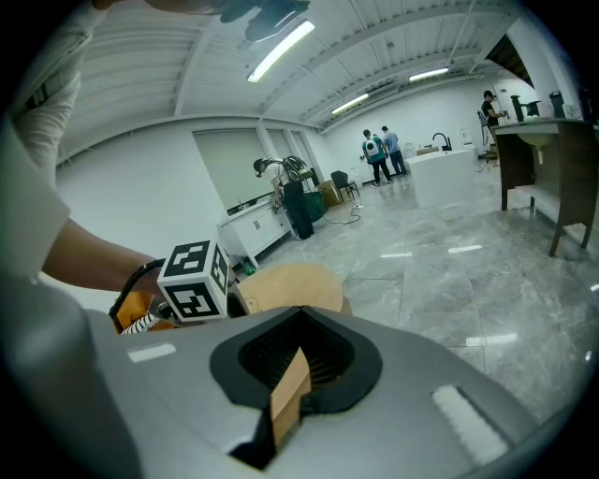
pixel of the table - (290,281)
